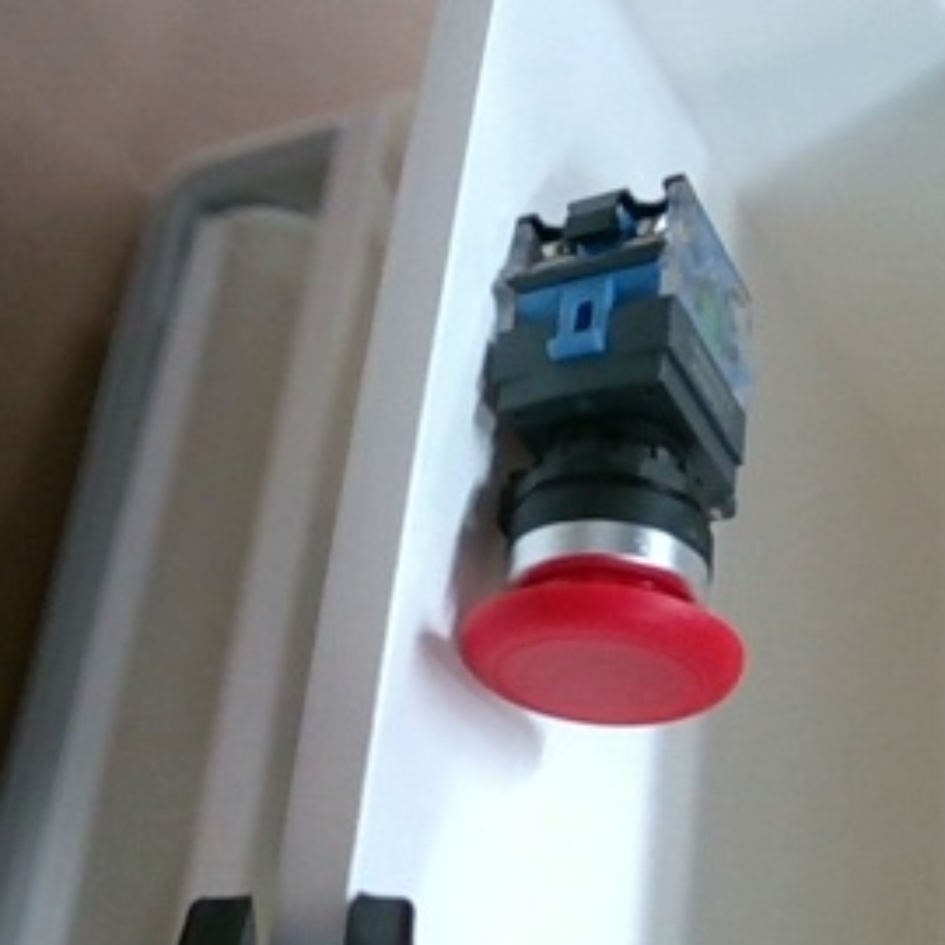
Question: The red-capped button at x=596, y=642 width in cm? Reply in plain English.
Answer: I'd estimate 3.8cm.

